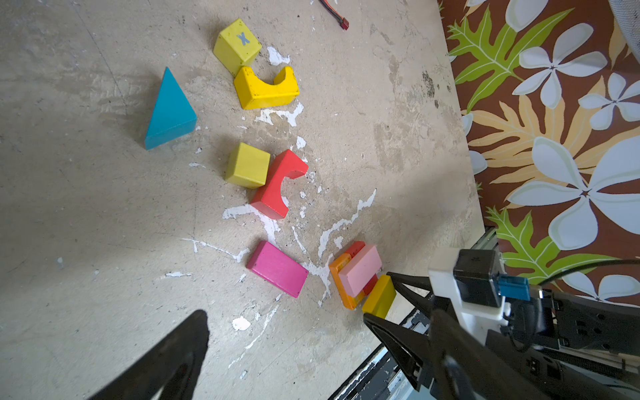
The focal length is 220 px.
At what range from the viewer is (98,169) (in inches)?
6.45

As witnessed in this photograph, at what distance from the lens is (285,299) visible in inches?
9.50

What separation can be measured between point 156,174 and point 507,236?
0.820 meters

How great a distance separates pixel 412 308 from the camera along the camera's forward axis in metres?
0.376

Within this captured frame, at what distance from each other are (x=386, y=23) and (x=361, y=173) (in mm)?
296

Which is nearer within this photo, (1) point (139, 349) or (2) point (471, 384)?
(2) point (471, 384)

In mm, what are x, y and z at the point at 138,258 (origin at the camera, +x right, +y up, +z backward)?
(-138, -44, -172)

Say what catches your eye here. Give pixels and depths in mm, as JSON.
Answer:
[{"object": "tower", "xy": [357, 273], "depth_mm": 267}]

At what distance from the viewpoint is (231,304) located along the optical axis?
0.683ft

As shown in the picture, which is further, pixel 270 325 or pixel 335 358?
pixel 335 358

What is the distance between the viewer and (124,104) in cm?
17.7

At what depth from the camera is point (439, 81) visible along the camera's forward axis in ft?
1.763

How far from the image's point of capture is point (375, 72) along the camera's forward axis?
0.384 m

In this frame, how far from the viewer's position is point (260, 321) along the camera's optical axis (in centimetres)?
22.3

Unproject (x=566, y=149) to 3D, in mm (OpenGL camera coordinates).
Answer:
(572, 104, -517)

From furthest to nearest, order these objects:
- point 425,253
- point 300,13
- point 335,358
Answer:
point 425,253 > point 300,13 > point 335,358

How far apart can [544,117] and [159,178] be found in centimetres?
77.3
